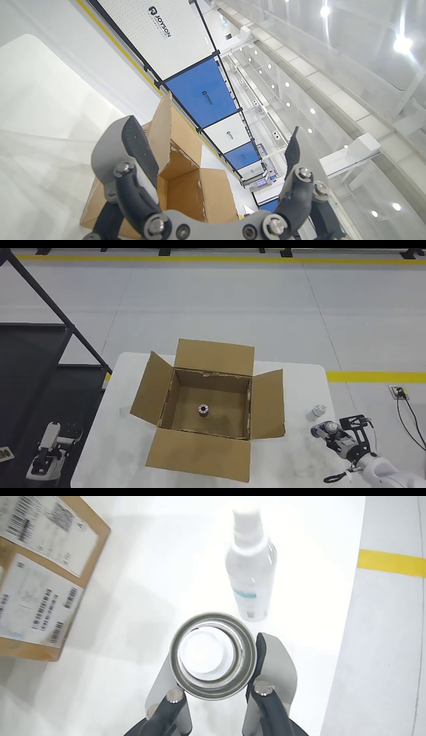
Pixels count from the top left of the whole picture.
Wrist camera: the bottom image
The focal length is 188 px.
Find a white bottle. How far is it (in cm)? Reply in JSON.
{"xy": [251, 571], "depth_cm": 12.8}
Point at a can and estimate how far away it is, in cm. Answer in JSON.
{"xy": [213, 656], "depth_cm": 8.0}
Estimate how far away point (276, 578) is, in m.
0.225
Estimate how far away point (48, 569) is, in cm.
23.5
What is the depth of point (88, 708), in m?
0.251
